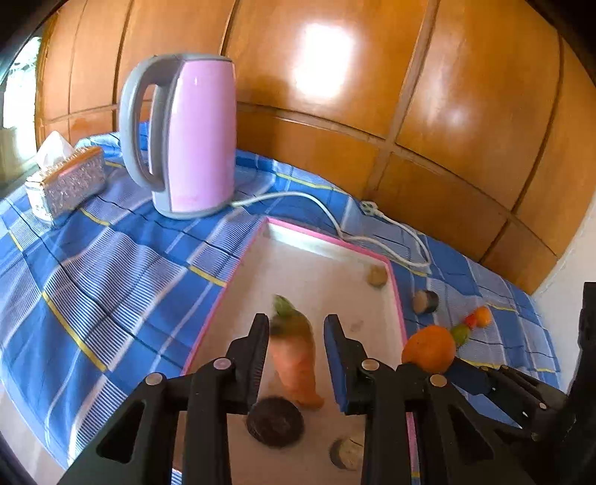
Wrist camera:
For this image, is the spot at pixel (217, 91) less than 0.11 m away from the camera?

no

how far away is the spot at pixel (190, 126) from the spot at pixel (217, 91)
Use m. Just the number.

0.059

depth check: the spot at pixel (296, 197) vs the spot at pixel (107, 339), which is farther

spot at pixel (296, 197)

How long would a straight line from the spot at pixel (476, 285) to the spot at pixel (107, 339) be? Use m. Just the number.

0.606

